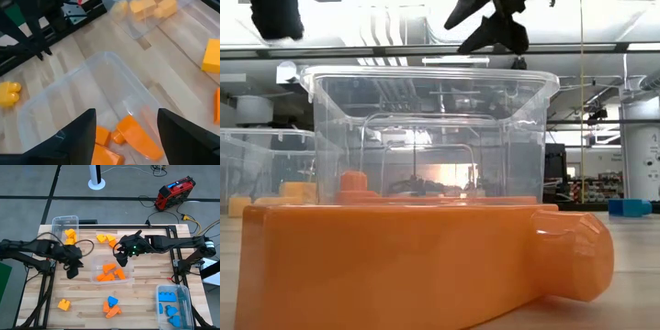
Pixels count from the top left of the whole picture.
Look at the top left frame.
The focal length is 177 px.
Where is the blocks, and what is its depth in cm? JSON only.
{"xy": [126, 138], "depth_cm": 32.9}
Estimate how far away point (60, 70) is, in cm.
49.5
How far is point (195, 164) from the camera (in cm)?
6.8
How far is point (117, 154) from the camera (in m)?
0.319
